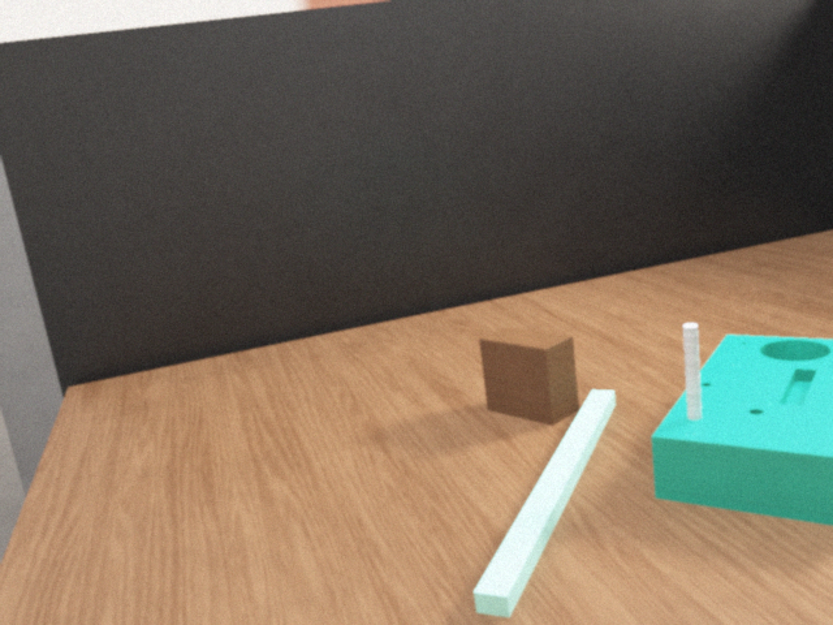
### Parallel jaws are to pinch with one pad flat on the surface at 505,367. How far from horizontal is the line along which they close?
0°

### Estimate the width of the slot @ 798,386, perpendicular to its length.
13 mm

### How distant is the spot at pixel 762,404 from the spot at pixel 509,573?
202 mm

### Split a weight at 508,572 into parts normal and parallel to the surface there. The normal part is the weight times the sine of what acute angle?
90°

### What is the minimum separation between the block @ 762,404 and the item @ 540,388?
94 mm

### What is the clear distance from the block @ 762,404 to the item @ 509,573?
51 mm

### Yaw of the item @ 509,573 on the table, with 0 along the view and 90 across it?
26°

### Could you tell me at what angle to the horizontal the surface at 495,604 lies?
90°

